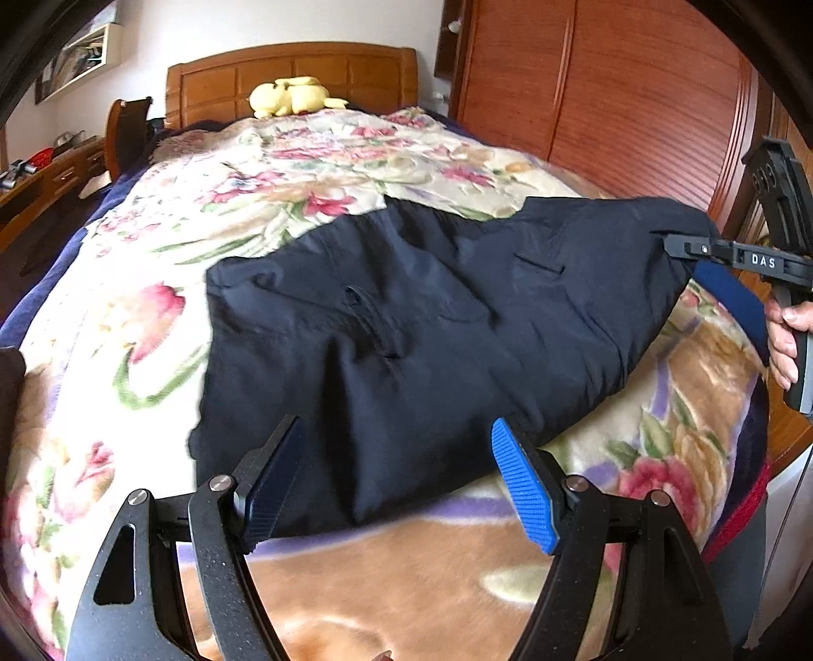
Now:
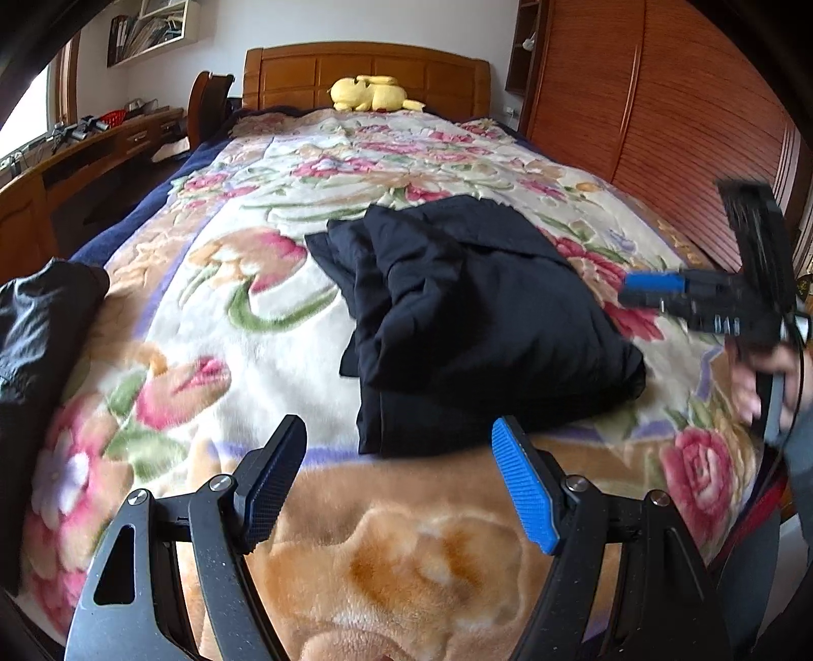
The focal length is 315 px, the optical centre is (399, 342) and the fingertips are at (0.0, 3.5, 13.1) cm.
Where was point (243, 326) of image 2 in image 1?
[125, 405]
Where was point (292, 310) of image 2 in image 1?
[164, 382]
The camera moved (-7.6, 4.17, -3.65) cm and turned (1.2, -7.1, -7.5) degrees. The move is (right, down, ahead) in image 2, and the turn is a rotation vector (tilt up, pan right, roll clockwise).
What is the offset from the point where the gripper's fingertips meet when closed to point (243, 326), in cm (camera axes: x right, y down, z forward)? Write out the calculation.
In image 1: (125, 405)
Lens distortion: too large to triangulate
Estimated depth ≈ 24.3 cm
Right of the camera ≈ -13.1 cm
Down from the camera ≈ -1.4 cm
Offset = (right, down, depth) - fingertips = (-13.1, -1.4, 24.3) - (0.0, 3.5, 13.1) = (-13.1, -4.9, 11.2) cm
Would closing now pinch that exact spot? no
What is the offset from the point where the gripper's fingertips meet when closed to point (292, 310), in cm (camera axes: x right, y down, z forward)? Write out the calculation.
In image 1: (164, 382)
Lens distortion: too large to triangulate
Estimated depth ≈ 26.1 cm
Right of the camera ≈ -9.2 cm
Down from the camera ≈ -2.8 cm
Offset = (right, down, depth) - fingertips = (-9.2, -2.8, 26.1) - (0.0, 3.5, 13.1) = (-9.2, -6.3, 13.0) cm
Would closing now pinch that exact spot? no
